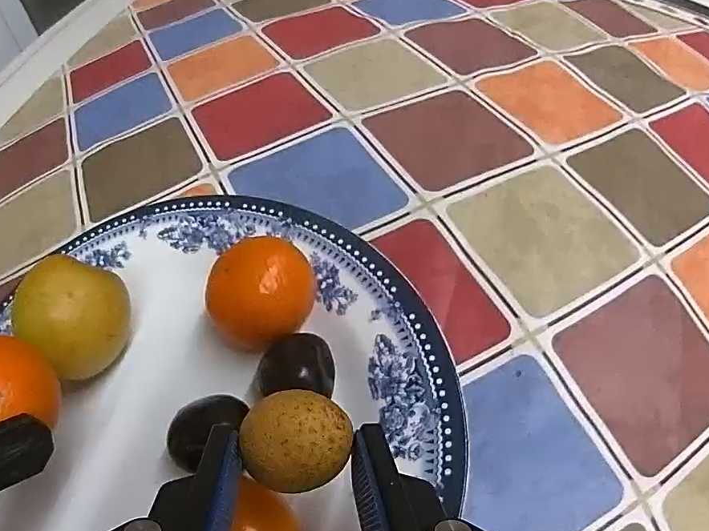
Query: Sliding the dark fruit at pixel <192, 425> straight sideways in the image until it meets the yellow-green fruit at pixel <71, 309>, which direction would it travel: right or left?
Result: left
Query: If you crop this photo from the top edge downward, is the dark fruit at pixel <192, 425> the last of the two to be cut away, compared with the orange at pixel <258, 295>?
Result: yes
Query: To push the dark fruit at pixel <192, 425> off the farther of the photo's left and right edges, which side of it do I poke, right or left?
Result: left
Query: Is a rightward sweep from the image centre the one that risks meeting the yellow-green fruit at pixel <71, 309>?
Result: no
